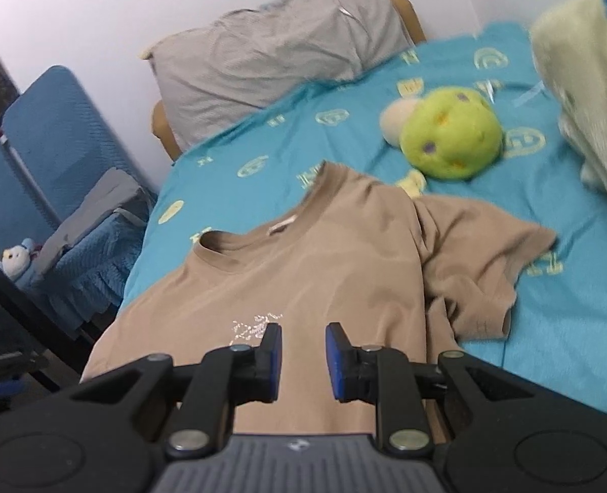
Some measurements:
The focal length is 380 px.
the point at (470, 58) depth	68.1cm
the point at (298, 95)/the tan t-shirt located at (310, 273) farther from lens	the point at (298, 95)
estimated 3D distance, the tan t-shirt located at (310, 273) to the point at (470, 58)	63.8cm
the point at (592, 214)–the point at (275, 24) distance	86.8cm
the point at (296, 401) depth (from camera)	26.8cm
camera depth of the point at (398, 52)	85.1cm
